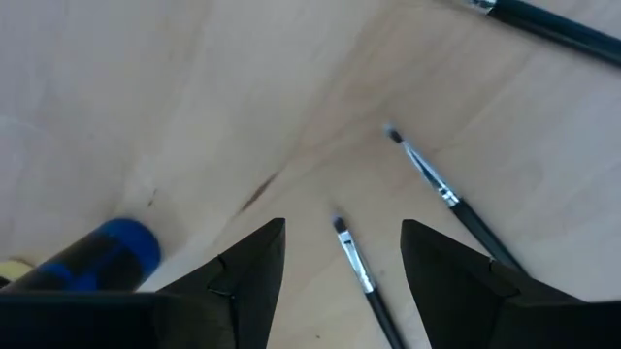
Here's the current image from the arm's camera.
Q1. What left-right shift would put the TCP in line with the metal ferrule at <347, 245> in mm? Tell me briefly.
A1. Roughly 4 mm right for the metal ferrule at <347, 245>.

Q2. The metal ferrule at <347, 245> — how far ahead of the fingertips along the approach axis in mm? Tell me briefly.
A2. Around 19 mm to go.

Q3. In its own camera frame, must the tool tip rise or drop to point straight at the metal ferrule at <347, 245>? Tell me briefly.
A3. Down, in the image.

